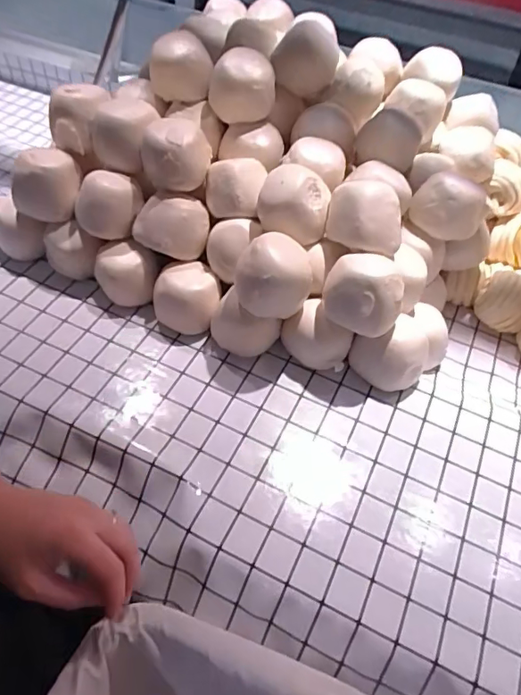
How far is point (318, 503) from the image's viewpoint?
1.772ft

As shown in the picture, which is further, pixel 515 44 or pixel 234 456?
pixel 515 44

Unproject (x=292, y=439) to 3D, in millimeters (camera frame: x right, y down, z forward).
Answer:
(37, 107, 592)

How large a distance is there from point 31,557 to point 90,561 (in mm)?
42

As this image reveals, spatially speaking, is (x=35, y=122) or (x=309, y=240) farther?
(x=35, y=122)

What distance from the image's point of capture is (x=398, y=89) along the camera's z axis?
0.708 m

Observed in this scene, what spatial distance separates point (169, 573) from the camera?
20.38 inches

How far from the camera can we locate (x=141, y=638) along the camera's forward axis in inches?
16.81

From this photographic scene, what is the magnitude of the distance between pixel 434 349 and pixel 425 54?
434mm

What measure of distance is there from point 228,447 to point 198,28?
0.624 meters

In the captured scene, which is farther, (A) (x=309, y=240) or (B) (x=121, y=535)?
(A) (x=309, y=240)

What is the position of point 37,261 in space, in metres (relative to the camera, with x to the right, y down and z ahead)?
(-0.331, -0.127, 0.759)

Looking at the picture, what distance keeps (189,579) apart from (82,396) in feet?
0.811

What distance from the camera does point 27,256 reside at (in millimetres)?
757

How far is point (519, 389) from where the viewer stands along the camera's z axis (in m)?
0.704

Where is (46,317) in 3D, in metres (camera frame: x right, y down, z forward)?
(-0.291, -0.041, 0.699)

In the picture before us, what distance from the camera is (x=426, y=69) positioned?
760mm

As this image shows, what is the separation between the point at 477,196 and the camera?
64.1 centimetres

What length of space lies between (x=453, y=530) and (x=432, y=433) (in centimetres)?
11.5

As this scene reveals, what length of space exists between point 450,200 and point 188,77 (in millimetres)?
391

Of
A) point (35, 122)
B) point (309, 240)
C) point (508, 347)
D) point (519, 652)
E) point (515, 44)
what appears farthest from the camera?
point (515, 44)

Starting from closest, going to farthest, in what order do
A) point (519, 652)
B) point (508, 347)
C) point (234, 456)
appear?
point (519, 652)
point (234, 456)
point (508, 347)

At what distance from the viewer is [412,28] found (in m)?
2.425
